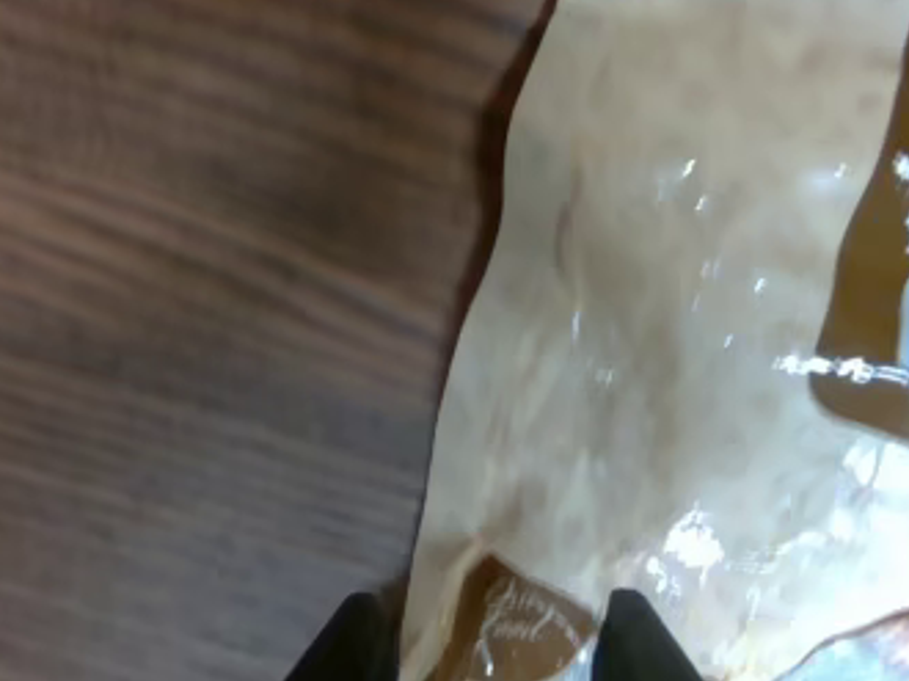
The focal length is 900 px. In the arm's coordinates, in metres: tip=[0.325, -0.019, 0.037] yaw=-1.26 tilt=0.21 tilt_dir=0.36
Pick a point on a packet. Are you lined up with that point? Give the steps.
Packet: pixel (907, 387)
Spot straight below the gripper: (479, 509)
Error right in the picture ≈ 0.051 m
Error up in the picture ≈ 0.024 m
Picture right, in the arm's axes = (cos(yaw), sin(yaw)) = (cos(-1.26), sin(-1.26)) = (0.306, -0.952)
Picture up, in the arm's axes = (-sin(yaw), cos(yaw)) = (0.952, 0.306)
Move = error right × picture right + error up × picture up = 0.051 × (0.306, -0.952) + 0.024 × (0.952, 0.306) = (0.038, -0.041) m
Goal = tip + move = (0.325, -0.019) + (0.038, -0.041) = (0.363, -0.060) m
Distance to move = √(0.038² + (-0.041)²) = 0.056 m
Lined up (within 0.02 m)? 0.056 ≥ 0.02, so no
